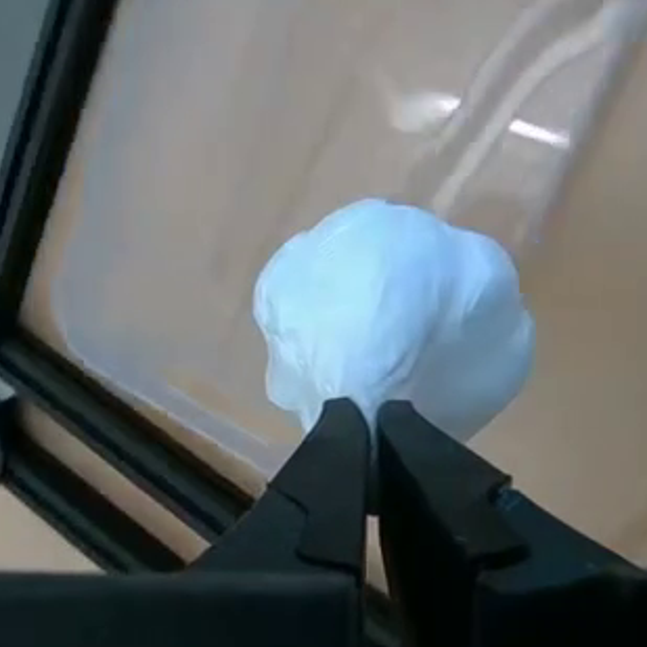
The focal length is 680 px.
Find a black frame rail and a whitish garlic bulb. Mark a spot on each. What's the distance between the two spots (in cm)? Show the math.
Black frame rail: pixel (32, 216), depth ≈ 32.9 cm
Whitish garlic bulb: pixel (396, 329), depth ≈ 11.8 cm
Difference across the image ≈ 15.9 cm
Depth difference = 32.9 − 11.8 = 21.1 cm
Total distance = √(difference across the image² + depth difference²) = √(15.9² + 21.1²) = 26.4 cm
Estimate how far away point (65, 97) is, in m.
0.306
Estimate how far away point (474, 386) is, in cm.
12.9
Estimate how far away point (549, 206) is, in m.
0.242
